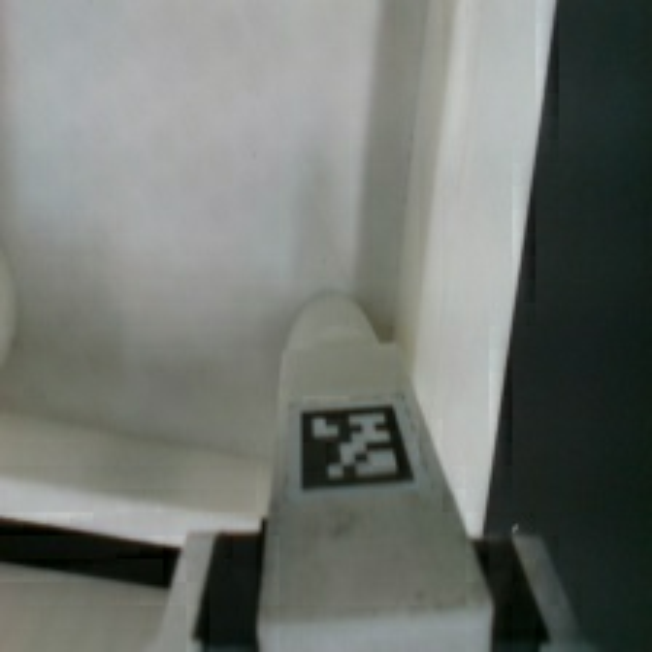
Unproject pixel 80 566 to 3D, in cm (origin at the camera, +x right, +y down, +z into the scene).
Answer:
(-8.4, 4.6, 15.5)

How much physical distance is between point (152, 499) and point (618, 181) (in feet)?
0.546

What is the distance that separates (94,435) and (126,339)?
21 millimetres

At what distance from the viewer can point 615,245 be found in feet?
0.530

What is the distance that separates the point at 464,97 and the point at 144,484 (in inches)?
4.58

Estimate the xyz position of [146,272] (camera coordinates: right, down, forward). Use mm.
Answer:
(-58, -9, 144)

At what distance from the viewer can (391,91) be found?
145 mm

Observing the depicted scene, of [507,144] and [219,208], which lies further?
[219,208]

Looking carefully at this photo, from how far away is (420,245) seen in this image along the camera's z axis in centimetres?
13.1

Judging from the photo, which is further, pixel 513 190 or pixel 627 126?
pixel 627 126

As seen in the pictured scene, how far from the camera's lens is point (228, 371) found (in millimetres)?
151

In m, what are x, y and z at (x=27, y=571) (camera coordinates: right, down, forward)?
(-0.098, 0.046, 0.149)

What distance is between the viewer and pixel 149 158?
5.51 inches

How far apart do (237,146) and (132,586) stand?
89 mm

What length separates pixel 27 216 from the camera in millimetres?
139

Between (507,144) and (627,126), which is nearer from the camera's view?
(507,144)

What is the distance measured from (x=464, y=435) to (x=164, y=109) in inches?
4.09

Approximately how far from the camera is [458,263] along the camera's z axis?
4.97 inches

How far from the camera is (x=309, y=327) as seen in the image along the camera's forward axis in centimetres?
14.6

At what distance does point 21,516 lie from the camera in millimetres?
143

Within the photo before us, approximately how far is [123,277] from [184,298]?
19 mm
